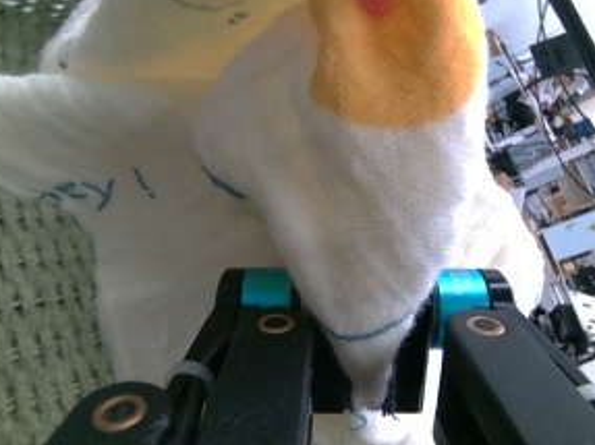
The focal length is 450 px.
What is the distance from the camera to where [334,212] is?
0.244ft

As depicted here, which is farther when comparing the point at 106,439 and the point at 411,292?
the point at 411,292

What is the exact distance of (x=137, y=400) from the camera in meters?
0.057

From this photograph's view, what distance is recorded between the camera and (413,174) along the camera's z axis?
69mm

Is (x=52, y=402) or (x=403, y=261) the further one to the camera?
(x=52, y=402)

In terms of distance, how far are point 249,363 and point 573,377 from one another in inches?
1.81

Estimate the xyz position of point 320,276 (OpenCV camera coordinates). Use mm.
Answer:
(4, 9, 77)

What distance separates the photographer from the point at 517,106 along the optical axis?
3956 millimetres

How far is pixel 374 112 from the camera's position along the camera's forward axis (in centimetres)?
6.8

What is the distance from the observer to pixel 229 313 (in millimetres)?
81

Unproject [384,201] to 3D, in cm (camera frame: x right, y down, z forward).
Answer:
(1.4, -0.3, 7.1)

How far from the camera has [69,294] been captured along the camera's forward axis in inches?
9.59

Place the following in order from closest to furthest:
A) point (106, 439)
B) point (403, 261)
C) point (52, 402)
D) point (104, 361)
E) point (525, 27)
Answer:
point (106, 439), point (403, 261), point (52, 402), point (104, 361), point (525, 27)

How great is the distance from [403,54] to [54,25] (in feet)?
1.026

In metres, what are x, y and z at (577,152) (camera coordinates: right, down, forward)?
(2.451, -0.618, 3.868)

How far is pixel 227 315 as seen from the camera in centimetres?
8.1

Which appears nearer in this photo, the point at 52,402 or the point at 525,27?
the point at 52,402

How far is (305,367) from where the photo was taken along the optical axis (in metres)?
0.063

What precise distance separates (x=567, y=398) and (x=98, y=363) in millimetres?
238

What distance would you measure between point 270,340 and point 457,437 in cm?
3.3

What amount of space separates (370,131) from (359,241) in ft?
0.058

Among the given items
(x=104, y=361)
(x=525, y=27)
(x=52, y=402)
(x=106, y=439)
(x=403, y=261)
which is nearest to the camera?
(x=106, y=439)

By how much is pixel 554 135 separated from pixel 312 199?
4.376m
